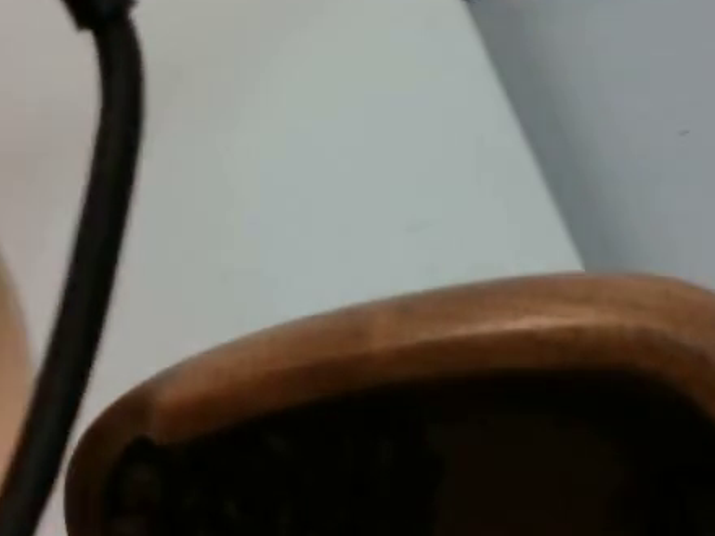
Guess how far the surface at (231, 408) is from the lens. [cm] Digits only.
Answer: 11.4
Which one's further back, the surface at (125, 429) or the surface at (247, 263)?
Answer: surface at (247, 263)
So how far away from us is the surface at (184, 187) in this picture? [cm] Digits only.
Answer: 40.4
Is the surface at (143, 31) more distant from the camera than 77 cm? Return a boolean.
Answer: False
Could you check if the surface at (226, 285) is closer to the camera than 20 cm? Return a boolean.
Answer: False
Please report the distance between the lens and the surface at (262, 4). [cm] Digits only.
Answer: 43.8
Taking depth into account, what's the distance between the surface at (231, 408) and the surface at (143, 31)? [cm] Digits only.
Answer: 31.4
